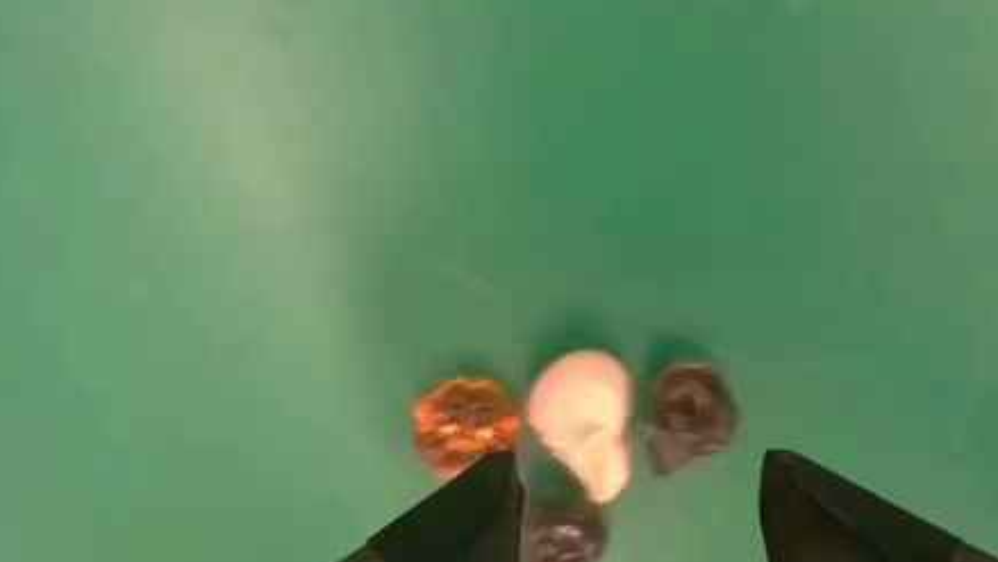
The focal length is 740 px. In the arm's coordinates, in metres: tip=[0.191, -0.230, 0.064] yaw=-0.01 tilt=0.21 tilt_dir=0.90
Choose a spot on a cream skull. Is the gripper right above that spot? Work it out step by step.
Cream skull: pixel (583, 419)
Spot straight below the gripper: (620, 455)
Gap right in the image: about -0.006 m
Gap up in the image: about 0.007 m
Image right, in the arm's axes = (cos(yaw), sin(yaw)) = (cos(-0.01), sin(-0.01)) = (1.000, -0.010)
Image up, in the arm's axes = (-sin(yaw), cos(yaw)) = (0.010, 1.000)
Move = gap right * image right + gap up * image up = -0.006 * (1.000, -0.010) + 0.007 * (0.010, 1.000) = (-0.006, 0.007) m
New position = tip + move = (0.191, -0.230) + (-0.006, 0.007) = (0.185, -0.223) m
Distance to move = sqrt((-0.006)^2 + 0.007^2) = 0.009 m
Lined up (within 0.02 m)? 0.009 < 0.02, so yes
